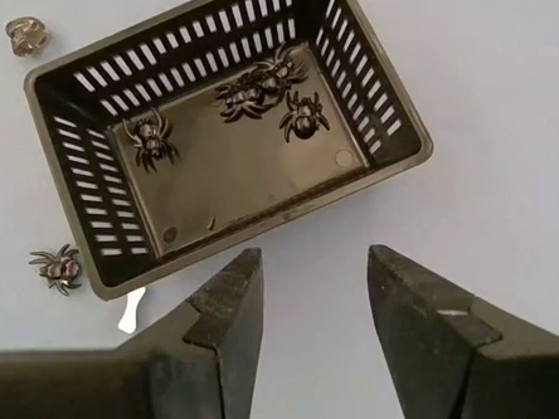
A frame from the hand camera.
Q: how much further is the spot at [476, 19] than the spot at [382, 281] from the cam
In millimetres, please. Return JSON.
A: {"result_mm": 145}
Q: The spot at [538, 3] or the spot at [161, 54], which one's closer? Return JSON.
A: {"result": "spot at [161, 54]"}
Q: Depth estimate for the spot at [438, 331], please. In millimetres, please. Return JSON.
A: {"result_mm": 69}
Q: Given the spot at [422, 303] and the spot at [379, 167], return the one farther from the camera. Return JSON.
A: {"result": "spot at [379, 167]"}
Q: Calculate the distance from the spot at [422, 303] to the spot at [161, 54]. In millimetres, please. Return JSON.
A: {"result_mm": 181}
